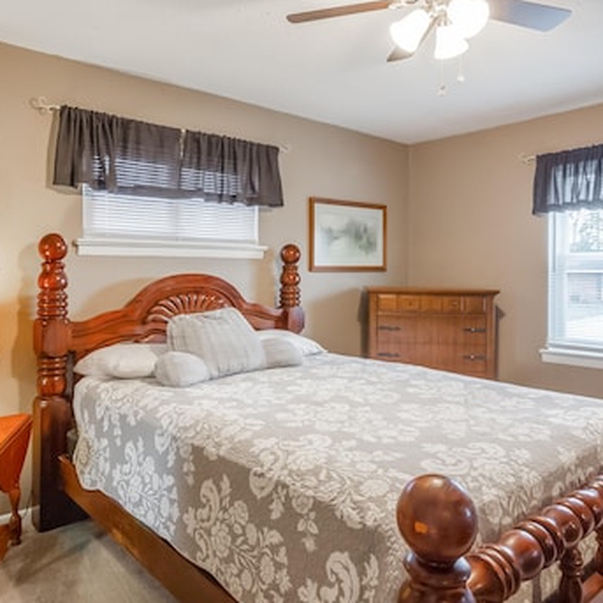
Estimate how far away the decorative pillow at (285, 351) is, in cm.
295.9
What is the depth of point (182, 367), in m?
2.467
